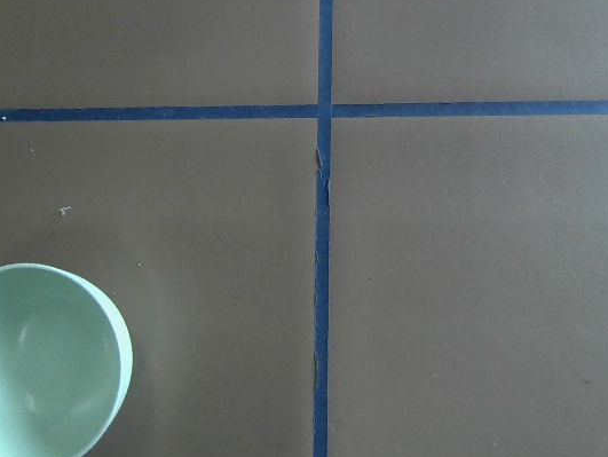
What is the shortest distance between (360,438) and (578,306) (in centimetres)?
18.1

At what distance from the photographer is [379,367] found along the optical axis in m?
0.382

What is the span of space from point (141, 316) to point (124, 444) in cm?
9.5

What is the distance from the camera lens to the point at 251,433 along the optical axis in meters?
0.392

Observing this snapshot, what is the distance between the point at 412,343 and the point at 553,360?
0.324ft

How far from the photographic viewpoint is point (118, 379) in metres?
0.354

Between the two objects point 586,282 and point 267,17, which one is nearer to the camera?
point 586,282

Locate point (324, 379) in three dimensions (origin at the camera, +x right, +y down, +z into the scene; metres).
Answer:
(0.015, 0.109, 0.387)

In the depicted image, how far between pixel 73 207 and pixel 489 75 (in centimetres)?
32.9

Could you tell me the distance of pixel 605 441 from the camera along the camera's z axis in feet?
1.184

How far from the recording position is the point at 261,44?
15.83 inches

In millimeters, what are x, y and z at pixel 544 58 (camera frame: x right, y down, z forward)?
(176, -124, 376)

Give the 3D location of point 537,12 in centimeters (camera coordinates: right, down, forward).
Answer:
(17.2, -16.0, 37.8)

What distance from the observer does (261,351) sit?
39.3cm

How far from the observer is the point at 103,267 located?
412 millimetres

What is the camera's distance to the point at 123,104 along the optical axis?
0.414 meters

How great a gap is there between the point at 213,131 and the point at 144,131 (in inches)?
2.11

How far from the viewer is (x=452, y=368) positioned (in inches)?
14.80

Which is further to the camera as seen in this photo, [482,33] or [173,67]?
[173,67]

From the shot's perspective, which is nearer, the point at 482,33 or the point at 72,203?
the point at 482,33

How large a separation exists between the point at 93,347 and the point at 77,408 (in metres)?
0.044
